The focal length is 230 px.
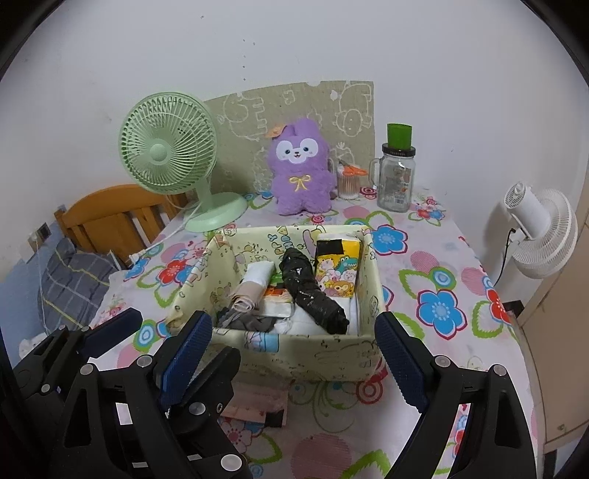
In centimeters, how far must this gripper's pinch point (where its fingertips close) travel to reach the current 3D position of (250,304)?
9.6

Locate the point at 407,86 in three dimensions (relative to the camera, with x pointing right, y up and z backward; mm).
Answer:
(273, 395, -382)

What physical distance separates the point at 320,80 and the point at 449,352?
1.876ft

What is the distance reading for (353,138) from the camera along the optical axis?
0.494 metres

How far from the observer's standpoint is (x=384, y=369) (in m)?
0.214

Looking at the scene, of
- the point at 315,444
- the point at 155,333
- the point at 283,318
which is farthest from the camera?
the point at 155,333

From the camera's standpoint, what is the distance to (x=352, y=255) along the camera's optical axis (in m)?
0.249

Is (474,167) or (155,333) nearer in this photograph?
(155,333)

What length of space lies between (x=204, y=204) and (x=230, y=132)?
203mm

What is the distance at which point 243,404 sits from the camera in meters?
0.194

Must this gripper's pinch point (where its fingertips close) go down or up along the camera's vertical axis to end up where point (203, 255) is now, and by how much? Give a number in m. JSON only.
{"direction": "up", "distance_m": 0.033}

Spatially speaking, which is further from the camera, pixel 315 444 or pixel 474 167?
pixel 474 167

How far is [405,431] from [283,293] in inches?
8.21

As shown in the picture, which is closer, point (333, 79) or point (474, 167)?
point (333, 79)

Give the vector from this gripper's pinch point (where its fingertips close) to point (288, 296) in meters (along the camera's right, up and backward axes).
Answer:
(-0.006, -0.013, -0.122)

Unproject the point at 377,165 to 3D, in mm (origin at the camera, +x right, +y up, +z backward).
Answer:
(188, 192, -450)

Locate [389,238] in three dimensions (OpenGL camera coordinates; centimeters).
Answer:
(17.6, 2.5, -38.6)

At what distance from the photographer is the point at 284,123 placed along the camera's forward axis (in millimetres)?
491

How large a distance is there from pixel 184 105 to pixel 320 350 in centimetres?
41.1

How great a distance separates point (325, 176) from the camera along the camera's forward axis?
1.506 feet

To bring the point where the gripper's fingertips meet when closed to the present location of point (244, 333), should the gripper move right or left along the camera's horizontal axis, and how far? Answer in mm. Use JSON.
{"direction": "left", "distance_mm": 39}

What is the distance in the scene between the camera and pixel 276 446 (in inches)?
6.43

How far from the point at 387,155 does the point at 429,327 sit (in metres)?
0.328

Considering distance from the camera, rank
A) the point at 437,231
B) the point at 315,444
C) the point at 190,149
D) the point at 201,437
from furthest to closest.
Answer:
the point at 437,231 > the point at 190,149 > the point at 315,444 > the point at 201,437

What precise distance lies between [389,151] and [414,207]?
0.154 metres

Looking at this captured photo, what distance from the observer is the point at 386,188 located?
1.413ft

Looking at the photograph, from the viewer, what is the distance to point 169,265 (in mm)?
409
